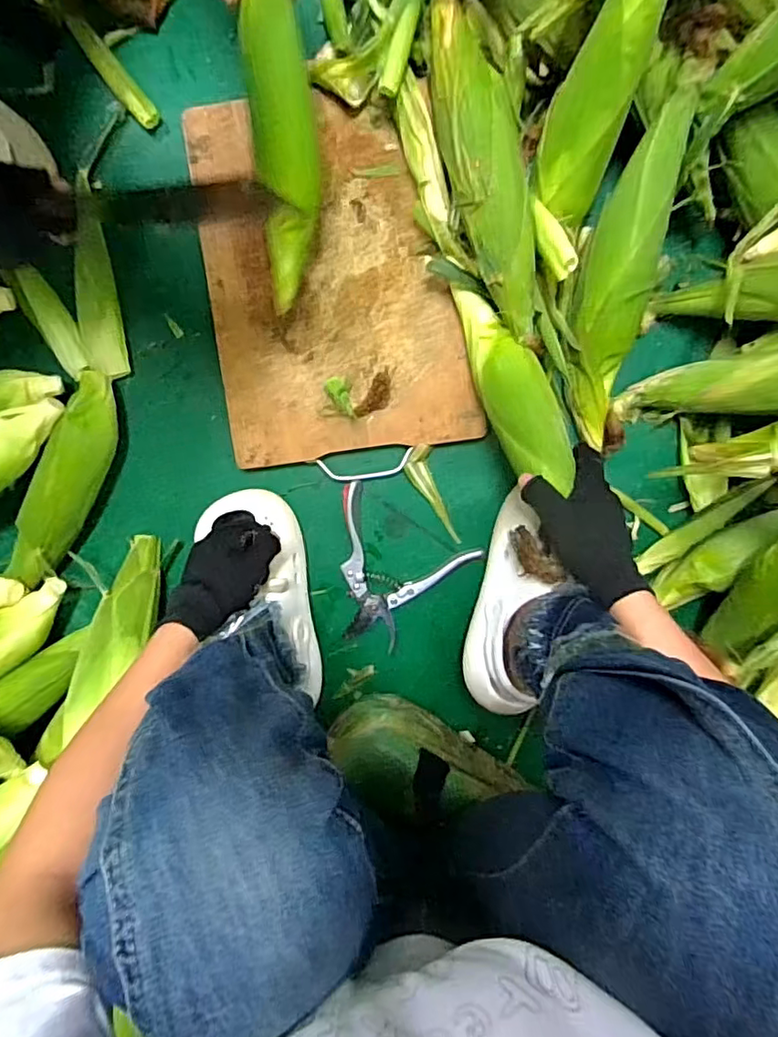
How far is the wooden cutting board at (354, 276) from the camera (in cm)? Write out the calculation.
Opposite edges: (318, 93), (375, 447)
True size ~ 38.2 cm
Apparent size = sqrt((375 - 318)**2 + (447 - 93)**2) = 359 px
Focal length ~ 580 px
Distance from the camera = focal length * true size / apparent size = 580 * 38.2 / 359 = 61.7 cm
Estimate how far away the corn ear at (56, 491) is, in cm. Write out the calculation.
Opposite edges: (109, 377), (17, 580)
True size ~ 24.5 cm
Apparent size = sqrt((109 - 17)**2 + (580 - 377)**2) = 223 px
Distance from the camera = focal length * true size / apparent size = 580 * 24.5 / 223 = 63.7 cm
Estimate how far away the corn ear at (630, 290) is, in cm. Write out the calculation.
Opposite edges: (690, 88), (576, 425)
True size ~ 35.3 cm
Apparent size = sqrt((690 - 576)**2 + (425 - 88)**2) = 356 px
Distance from the camera = focal length * true size / apparent size = 580 * 35.3 / 356 = 57.5 cm
